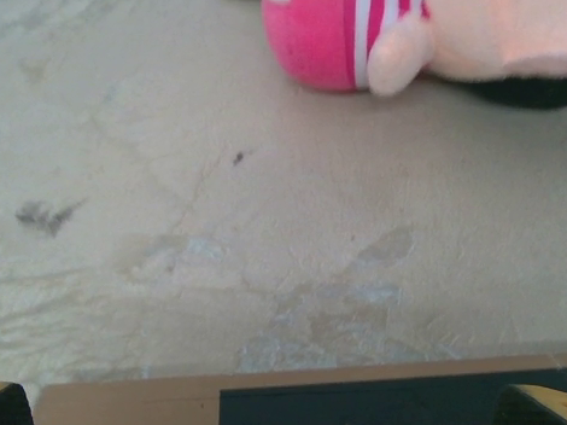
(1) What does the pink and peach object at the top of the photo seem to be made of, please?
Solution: It seems to be made of soft, plush fabric.
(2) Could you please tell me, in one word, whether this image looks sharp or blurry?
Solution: Blurry
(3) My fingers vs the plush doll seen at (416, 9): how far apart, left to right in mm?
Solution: right 65 millimetres
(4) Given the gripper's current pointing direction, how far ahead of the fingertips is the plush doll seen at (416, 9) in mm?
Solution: 152 millimetres
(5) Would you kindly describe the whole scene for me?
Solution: A pale, worn surface with dark marks and shiny patches fills most of the view. Part of a soft pink and peach toy with white stripes lies at the top right. Along the bottom there is a brown edge with a dark, flat area beside it, and parts of what look like gripper fingers show in the lower corners.
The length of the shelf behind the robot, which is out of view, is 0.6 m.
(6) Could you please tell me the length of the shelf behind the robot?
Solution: The shelf behind the robot is 0.6 m long.
